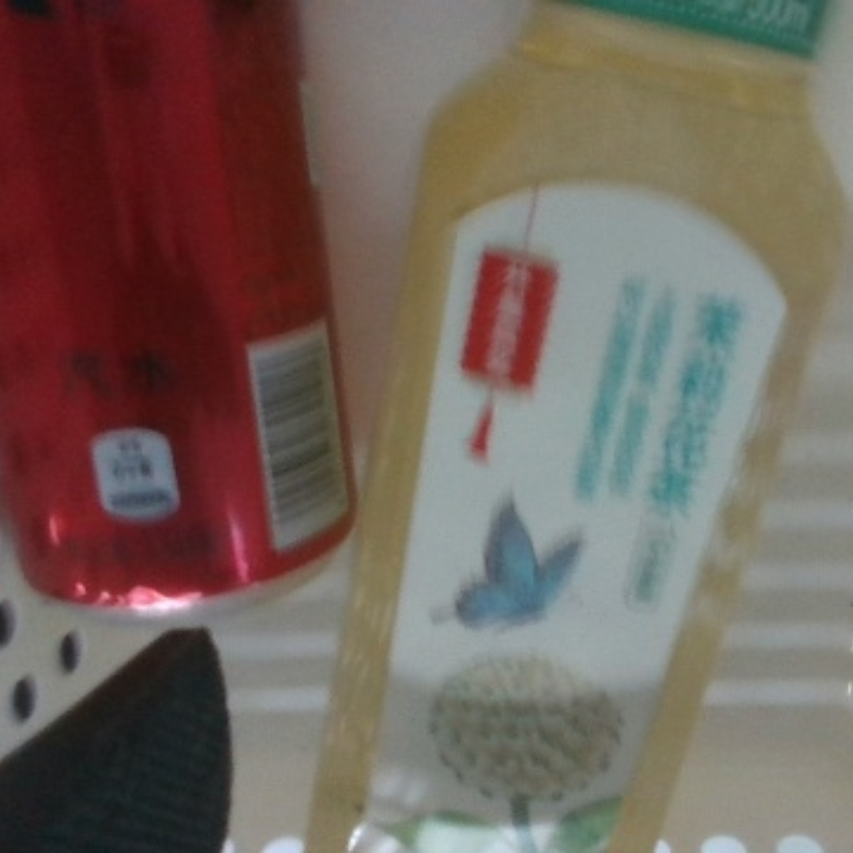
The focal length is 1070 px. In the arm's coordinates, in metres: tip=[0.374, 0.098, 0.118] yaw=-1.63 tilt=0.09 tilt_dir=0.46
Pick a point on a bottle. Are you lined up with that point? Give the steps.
Bottle: pixel (631, 214)
Spot straight below the gripper: (568, 497)
Offset right in the picture: about 0.011 m
Offset up in the picture: about 0.046 m
Picture right, in the arm's axes = (cos(yaw), sin(yaw)) = (cos(-1.63), sin(-1.63)) = (-0.059, -0.998)
Picture up, in the arm's axes = (-sin(yaw), cos(yaw)) = (0.998, -0.059)
Move = offset right * picture right + offset up * picture up = 0.011 * (-0.059, -0.998) + 0.046 * (0.998, -0.059) = (0.045, -0.014) m
Goal = tip + move = (0.374, 0.098) + (0.045, -0.014) = (0.419, 0.084) m
Length of the move = sqrt(0.045^2 + (-0.014)^2) = 0.047 m
Lined up (within 0.02 m)? 0.047 >= 0.02, so no
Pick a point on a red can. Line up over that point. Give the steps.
Red can: pixel (110, 107)
Spot straight below the gripper: (568, 497)
Offset right in the picture: about -0.061 m
Offset up in the picture: about 0.066 m
Picture right, in the arm's axes = (cos(yaw), sin(yaw)) = (cos(-1.63), sin(-1.63)) = (-0.059, -0.998)
Picture up, in the arm's axes = (-sin(yaw), cos(yaw)) = (0.998, -0.059)
Move = offset right * picture right + offset up * picture up = -0.061 * (-0.059, -0.998) + 0.066 * (0.998, -0.059) = (0.069, 0.057) m
Goal = tip + move = (0.374, 0.098) + (0.069, 0.057) = (0.443, 0.155) m
Length of the move = sqrt(0.069^2 + 0.057^2) = 0.089 m
Lined up already (within 0.02 m)? 0.089 >= 0.02, so no
